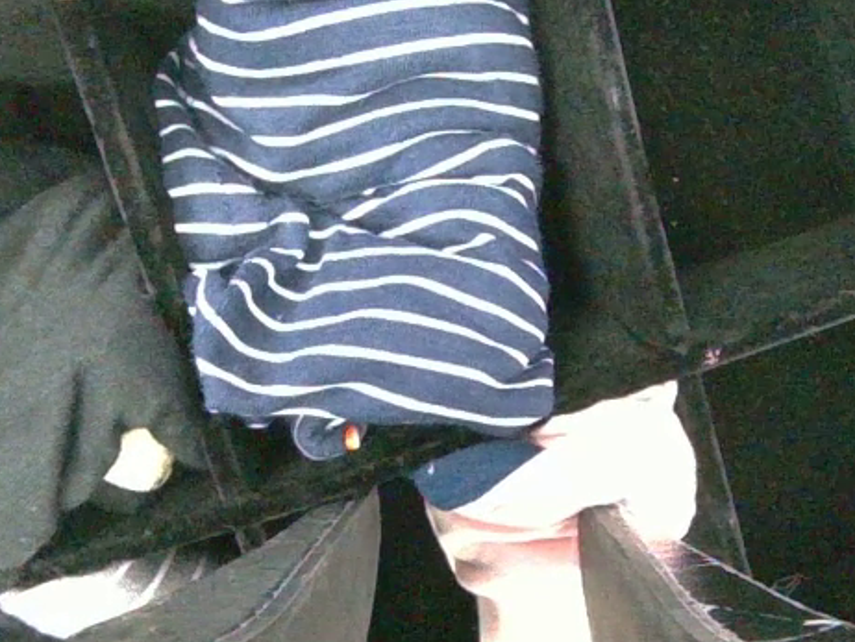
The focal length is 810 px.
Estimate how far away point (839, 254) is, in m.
0.159
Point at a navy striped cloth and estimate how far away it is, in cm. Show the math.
Location: (345, 89)
Edges: (173, 207), (539, 162)
Span in the image = √((539 - 173)² + (207 - 162)²) = 369 px
True span ≈ 6.2 cm
Depth = focal length × true span / span in the image = 810 × 6.2 / 369 = 13.6 cm
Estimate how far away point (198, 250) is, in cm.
12.8
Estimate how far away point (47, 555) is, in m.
0.126
